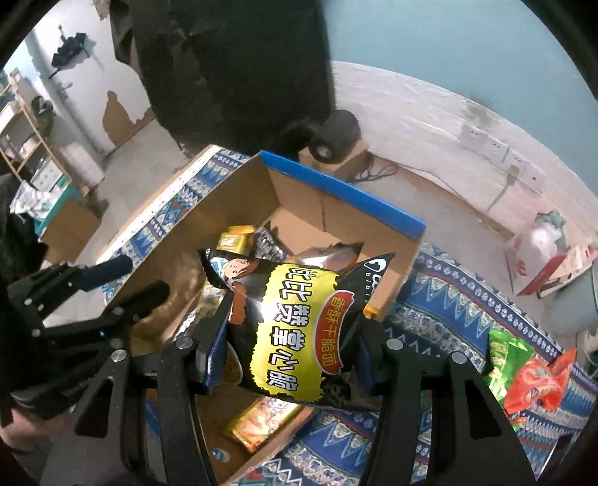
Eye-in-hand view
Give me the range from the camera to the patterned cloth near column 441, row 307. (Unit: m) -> 0.222 m.
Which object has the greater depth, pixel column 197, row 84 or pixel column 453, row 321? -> Pixel column 197, row 84.
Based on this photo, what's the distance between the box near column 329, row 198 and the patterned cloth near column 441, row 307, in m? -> 0.188 m.
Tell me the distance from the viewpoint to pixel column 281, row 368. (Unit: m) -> 0.081 m.
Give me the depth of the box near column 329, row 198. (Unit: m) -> 0.259 m.
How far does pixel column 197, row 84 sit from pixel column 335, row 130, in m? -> 0.482 m.
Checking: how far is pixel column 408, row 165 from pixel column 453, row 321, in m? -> 0.742 m.
